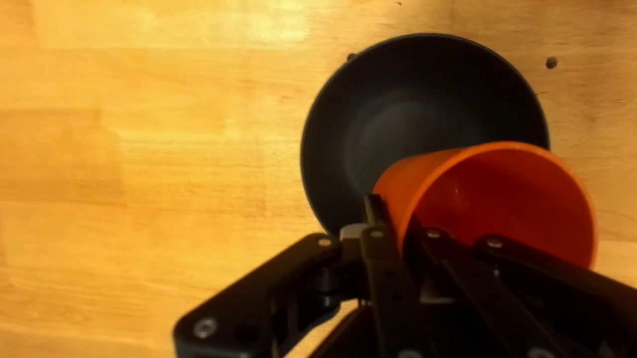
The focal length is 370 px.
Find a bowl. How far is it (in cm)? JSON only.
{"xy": [398, 125], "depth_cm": 31.7}
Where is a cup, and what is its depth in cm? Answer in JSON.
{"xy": [502, 199], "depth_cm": 18.9}
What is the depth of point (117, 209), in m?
0.375
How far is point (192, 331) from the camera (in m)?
0.082
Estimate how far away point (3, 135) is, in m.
0.379
